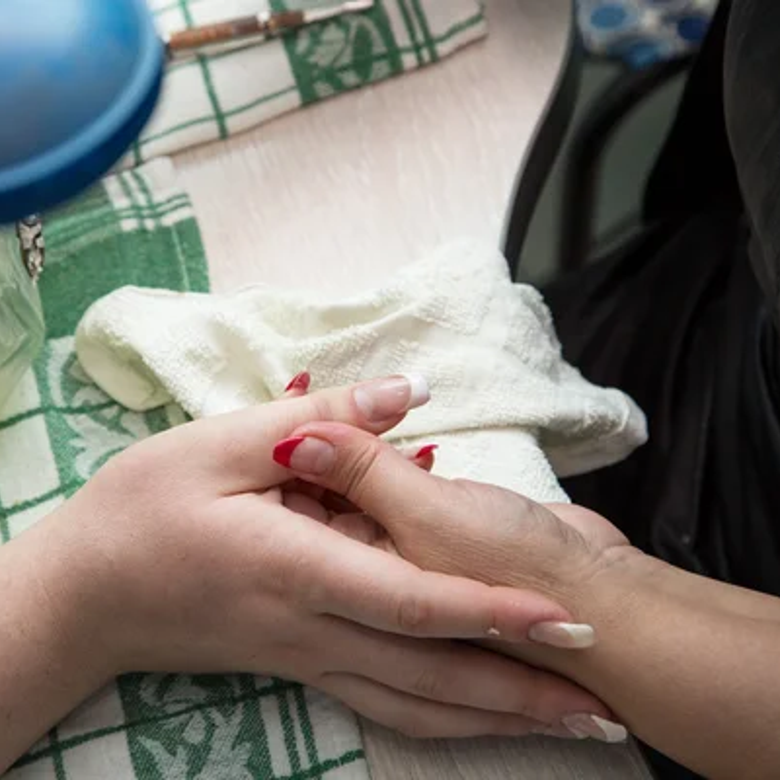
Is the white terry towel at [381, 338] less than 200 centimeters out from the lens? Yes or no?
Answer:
yes
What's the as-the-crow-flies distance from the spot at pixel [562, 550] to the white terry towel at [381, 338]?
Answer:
The distance is about 118 millimeters.
